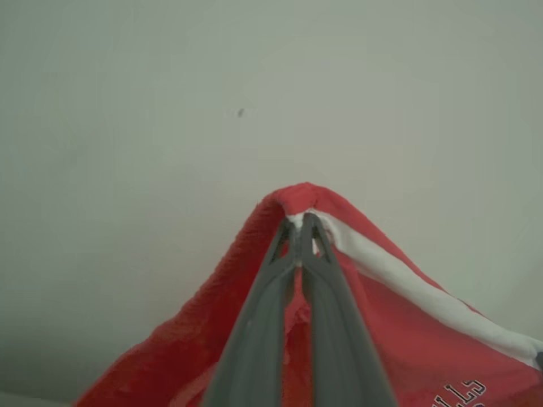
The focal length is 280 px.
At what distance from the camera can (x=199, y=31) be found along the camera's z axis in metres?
0.231

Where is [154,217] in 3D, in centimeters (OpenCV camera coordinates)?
(-11.7, 1.5, 28.6)

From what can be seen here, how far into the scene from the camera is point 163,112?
0.819 ft

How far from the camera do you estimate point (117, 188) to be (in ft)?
0.878

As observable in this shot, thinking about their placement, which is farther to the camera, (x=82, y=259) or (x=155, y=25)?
(x=82, y=259)

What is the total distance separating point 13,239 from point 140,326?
0.162m

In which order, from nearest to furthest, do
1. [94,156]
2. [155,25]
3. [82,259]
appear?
[155,25] → [94,156] → [82,259]

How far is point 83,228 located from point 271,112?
0.213 meters

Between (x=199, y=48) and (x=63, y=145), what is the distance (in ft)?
0.463

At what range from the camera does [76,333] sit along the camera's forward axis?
333mm

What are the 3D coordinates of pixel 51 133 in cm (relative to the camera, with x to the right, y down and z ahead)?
(-18.1, -5.8, 23.8)

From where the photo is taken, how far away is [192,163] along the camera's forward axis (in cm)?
27.3

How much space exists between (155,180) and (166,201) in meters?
0.024

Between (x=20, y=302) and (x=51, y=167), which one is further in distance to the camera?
(x=20, y=302)

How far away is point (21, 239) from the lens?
0.266 meters

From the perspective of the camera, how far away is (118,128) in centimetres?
24.7

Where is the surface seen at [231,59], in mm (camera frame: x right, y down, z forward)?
(-33, -123, 243)

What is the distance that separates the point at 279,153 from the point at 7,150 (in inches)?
9.09

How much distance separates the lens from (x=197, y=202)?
29.0cm

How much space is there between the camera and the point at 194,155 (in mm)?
270

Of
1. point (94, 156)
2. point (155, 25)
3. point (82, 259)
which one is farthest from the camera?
point (82, 259)

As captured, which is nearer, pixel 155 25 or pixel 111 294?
pixel 155 25

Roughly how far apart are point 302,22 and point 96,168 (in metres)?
0.221
